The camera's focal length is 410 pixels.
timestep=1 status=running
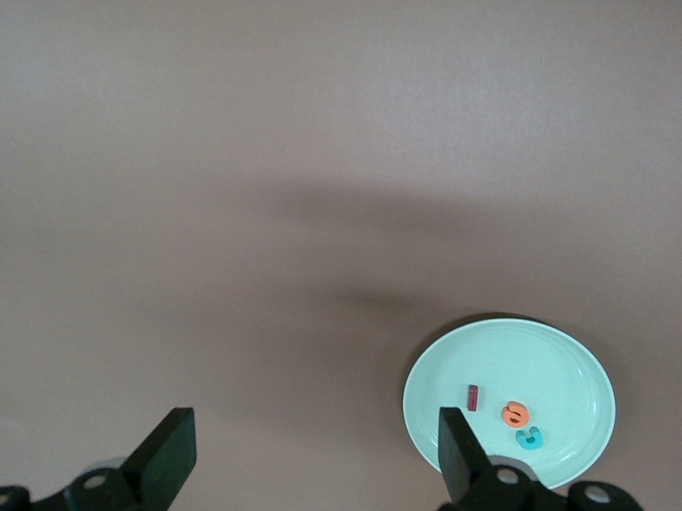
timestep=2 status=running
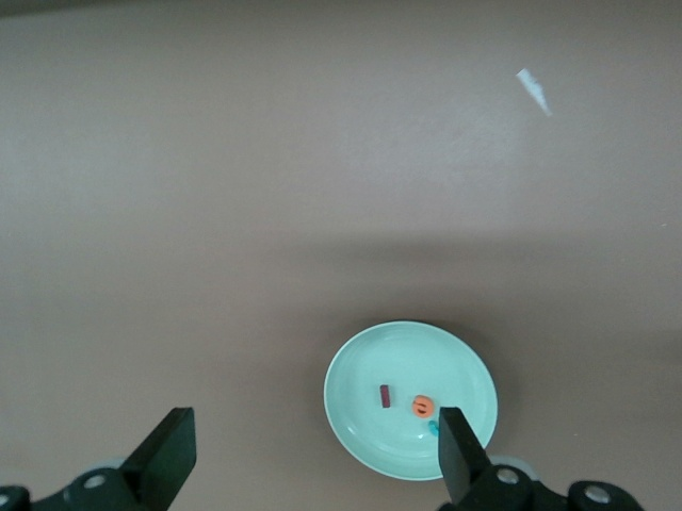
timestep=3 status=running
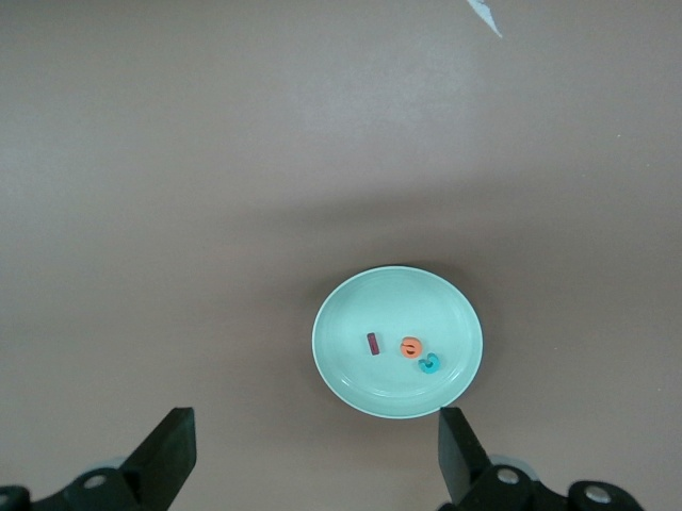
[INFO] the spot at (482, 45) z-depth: 0.409 m
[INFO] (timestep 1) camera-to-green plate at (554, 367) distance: 0.403 m
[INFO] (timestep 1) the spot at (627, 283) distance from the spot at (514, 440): 0.194 m
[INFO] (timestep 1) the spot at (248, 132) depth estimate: 0.407 m
